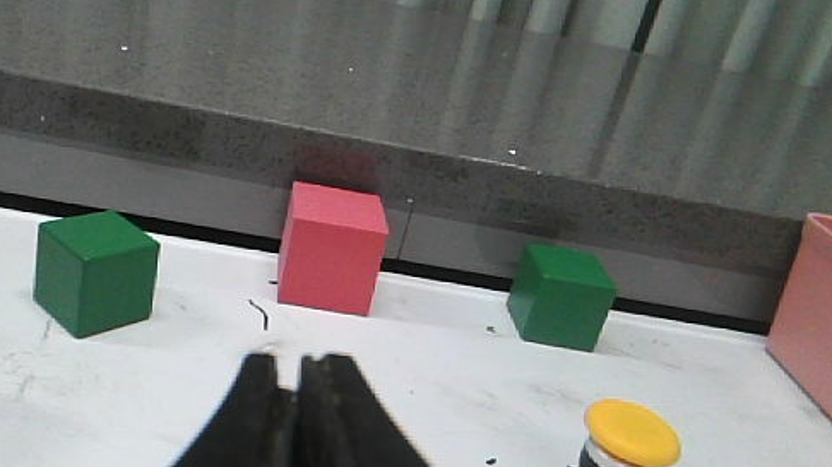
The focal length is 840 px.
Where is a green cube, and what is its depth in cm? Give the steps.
Location: (95, 260)
Endpoints: (96, 212), (96, 332)
Apparent size = 332 - 212 = 120 px
True size: about 6.8 cm
Distance = focal length * true size / apparent size = 840 * 6.8 / 120 = 47.6 cm
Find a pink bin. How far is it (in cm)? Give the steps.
Location: (810, 342)
Endpoints: (810, 214), (810, 396)
Apparent size = 396 - 214 = 182 px
True size: about 11.9 cm
Distance = focal length * true size / apparent size = 840 * 11.9 / 182 = 54.9 cm
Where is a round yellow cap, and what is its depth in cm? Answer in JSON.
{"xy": [624, 428], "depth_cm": 34.0}
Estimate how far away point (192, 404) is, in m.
0.418
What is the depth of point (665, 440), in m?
0.337
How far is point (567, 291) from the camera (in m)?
0.529
